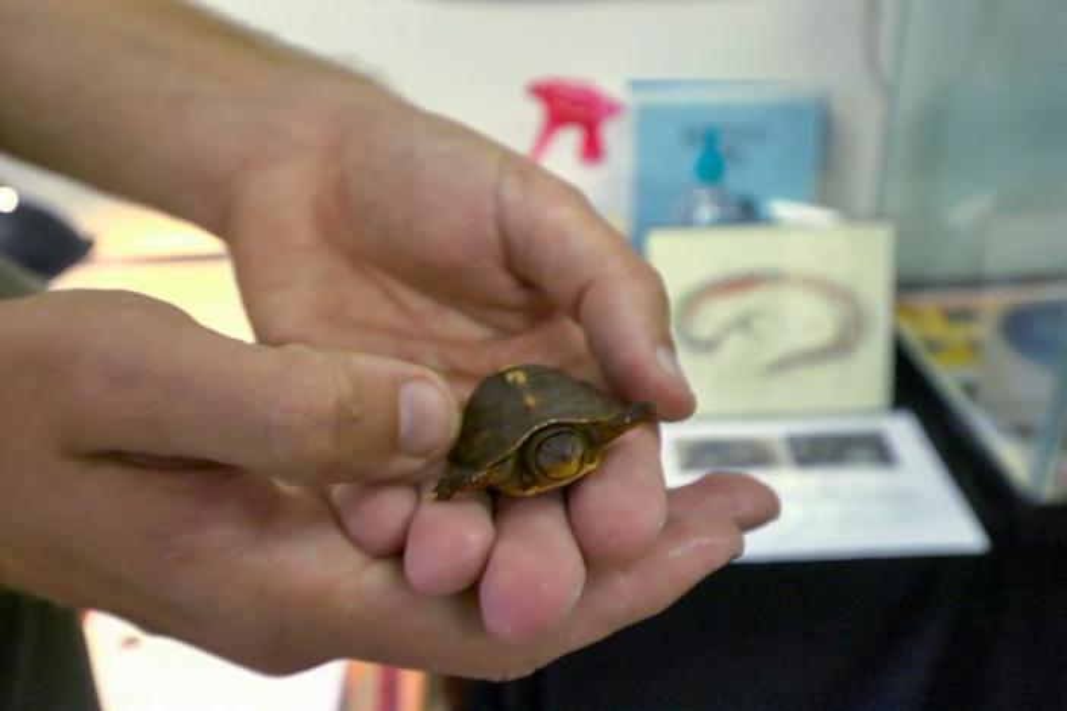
<question>Tell me the distance from the camera to the baby turtle. No need to be exact. Spell it out.</question>
<answer>two hundred fifty millimetres</answer>
<question>The spot at pixel 1022,371 vs the spot at pixel 233,608: how much deeper into the scene is the first? No need to be exact. Spell it out.</question>
<answer>one hundred thirty-five millimetres</answer>
<question>which one closer to camera, the spot at pixel 228,547 or the spot at pixel 1014,442?</question>
<answer>the spot at pixel 228,547</answer>
<question>Work out how far the baby turtle at 534,432 is from the spot at pixel 1014,442. No need to be exact. Spell it out.</question>
<answer>one hundred seventy-two millimetres</answer>
